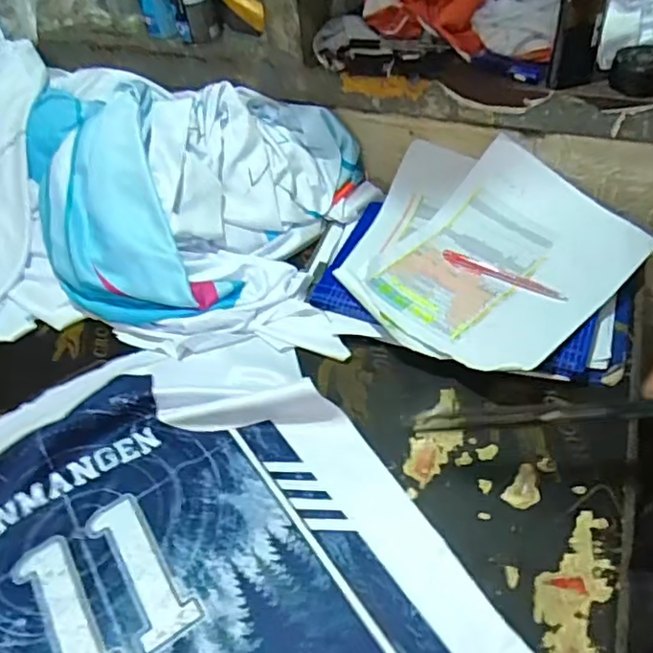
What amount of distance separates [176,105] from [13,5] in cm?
28.0

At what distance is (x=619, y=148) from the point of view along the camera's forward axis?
0.659m

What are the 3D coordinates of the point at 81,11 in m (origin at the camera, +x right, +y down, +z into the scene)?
(-0.311, -0.400, 0.803)

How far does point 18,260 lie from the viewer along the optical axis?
2.466ft

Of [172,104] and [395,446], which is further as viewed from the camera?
[172,104]

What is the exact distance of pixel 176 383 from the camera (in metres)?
0.636

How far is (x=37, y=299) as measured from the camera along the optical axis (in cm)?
73.1

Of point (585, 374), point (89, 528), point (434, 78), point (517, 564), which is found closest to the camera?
point (517, 564)

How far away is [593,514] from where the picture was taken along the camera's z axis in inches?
20.06

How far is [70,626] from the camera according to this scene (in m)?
0.490

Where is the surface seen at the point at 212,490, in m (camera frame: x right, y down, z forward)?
(-0.101, 0.146, 0.557)

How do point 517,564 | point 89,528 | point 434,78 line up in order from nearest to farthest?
1. point 517,564
2. point 89,528
3. point 434,78

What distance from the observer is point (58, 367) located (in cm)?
66.6

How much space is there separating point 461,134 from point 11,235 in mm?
543

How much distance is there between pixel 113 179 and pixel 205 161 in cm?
10.4

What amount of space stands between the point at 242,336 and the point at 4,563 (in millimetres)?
296

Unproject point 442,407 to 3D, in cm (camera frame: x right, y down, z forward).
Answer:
(11.2, 7.7, 59.7)

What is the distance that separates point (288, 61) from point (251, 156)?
114mm

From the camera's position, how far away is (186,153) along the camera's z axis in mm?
712

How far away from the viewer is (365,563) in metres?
0.501

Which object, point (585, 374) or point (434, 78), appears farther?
point (434, 78)

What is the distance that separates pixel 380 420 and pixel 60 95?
568 mm

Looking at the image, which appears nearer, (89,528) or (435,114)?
(89,528)
